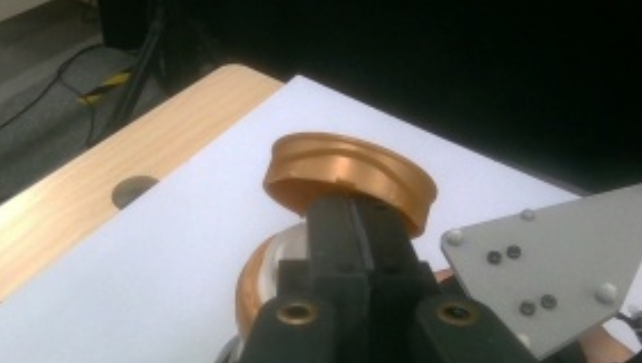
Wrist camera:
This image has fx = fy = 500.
In this image, the depth of the spot at (236, 99) is roughly 60.4 centimeters.
A string stretched from the spot at (209, 7) to the spot at (97, 21) would measure 87.4 centimeters.
A straight line from the spot at (389, 279) to the spot at (108, 297) would be 33.7 centimeters long.
